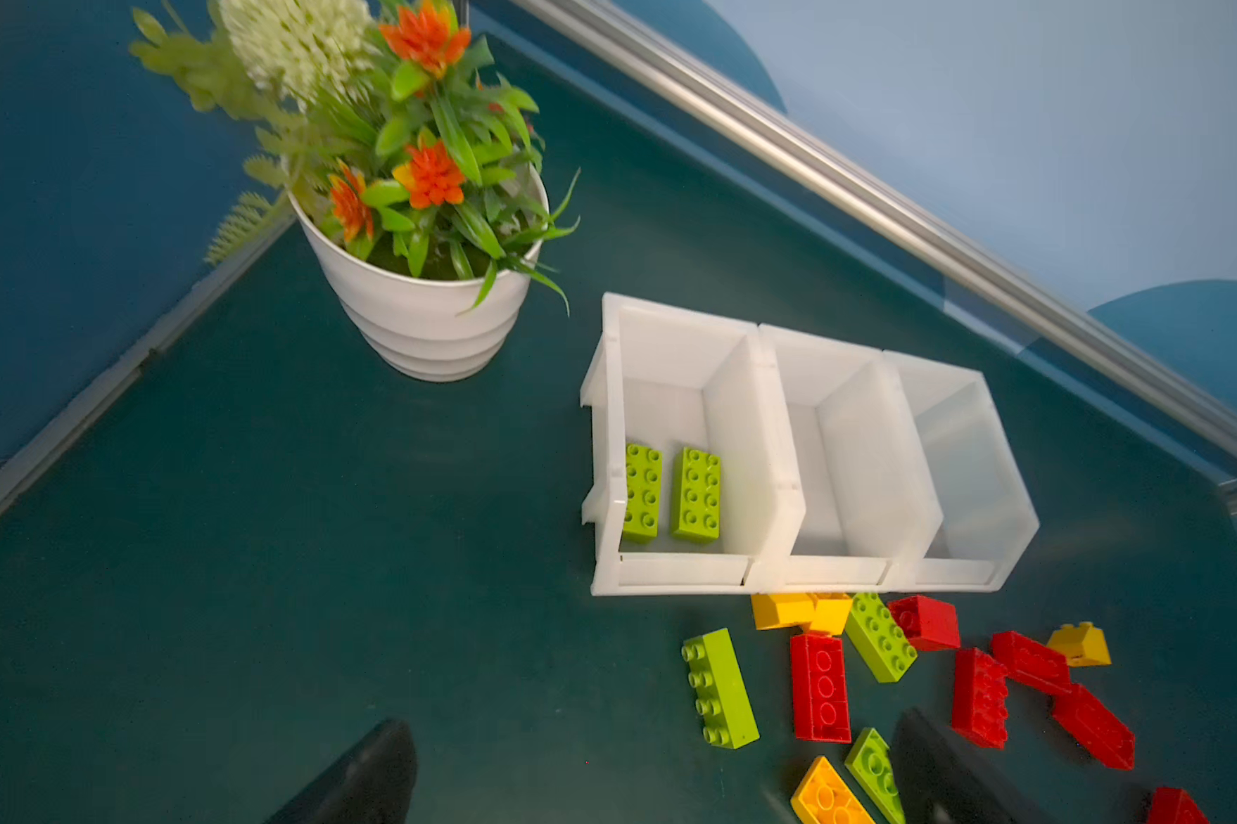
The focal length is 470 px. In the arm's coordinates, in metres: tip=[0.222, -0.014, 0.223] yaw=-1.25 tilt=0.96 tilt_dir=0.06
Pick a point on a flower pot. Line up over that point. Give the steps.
Flower pot: pixel (438, 341)
Going straight down, the gripper lands at: (514, 719)
Offset right in the picture ~ -0.070 m
Offset up in the picture ~ 0.186 m
Picture right, in the arm's axes = (cos(yaw), sin(yaw)) = (cos(-1.25), sin(-1.25)) = (0.315, -0.949)
Picture up, in the arm's axes = (-sin(yaw), cos(yaw)) = (0.949, 0.315)
Move = offset right * picture right + offset up * picture up = -0.070 * (0.315, -0.949) + 0.186 * (0.949, 0.315) = (0.154, 0.125) m
Goal = tip + move = (0.222, -0.014) + (0.154, 0.125) = (0.376, 0.111) m
Distance to move = sqrt(0.154**2 + 0.125**2) = 0.198 m
Already lined up (within 0.02 m)? 0.198 >= 0.02, so no
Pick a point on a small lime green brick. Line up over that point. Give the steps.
Small lime green brick: pixel (696, 505)
Going straight down, the gripper lands at: (514, 719)
Offset right in the picture ~ 0.113 m
Offset up in the picture ~ 0.127 m
Picture right, in the arm's axes = (cos(yaw), sin(yaw)) = (cos(-1.25), sin(-1.25)) = (0.315, -0.949)
Picture up, in the arm's axes = (-sin(yaw), cos(yaw)) = (0.949, 0.315)
Move = offset right * picture right + offset up * picture up = 0.113 * (0.315, -0.949) + 0.127 * (0.949, 0.315) = (0.156, -0.067) m
Goal = tip + move = (0.222, -0.014) + (0.156, -0.067) = (0.378, -0.081) m
Distance to move = sqrt(0.156**2 + (-0.067)**2) = 0.170 m
Already lined up (within 0.02 m)? 0.170 >= 0.02, so no
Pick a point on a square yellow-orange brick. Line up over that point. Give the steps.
Square yellow-orange brick: pixel (780, 610)
Going straight down, the gripper lands at: (514, 719)
Offset right in the picture ~ 0.171 m
Offset up in the picture ~ 0.060 m
Picture right, in the arm's axes = (cos(yaw), sin(yaw)) = (cos(-1.25), sin(-1.25)) = (0.315, -0.949)
Picture up, in the arm's axes = (-sin(yaw), cos(yaw)) = (0.949, 0.315)
Move = offset right * picture right + offset up * picture up = 0.171 * (0.315, -0.949) + 0.060 * (0.949, 0.315) = (0.111, -0.143) m
Goal = tip + move = (0.222, -0.014) + (0.111, -0.143) = (0.333, -0.157) m
Distance to move = sqrt(0.111**2 + (-0.143)**2) = 0.181 m
Already lined up (within 0.02 m)? 0.181 >= 0.02, so no
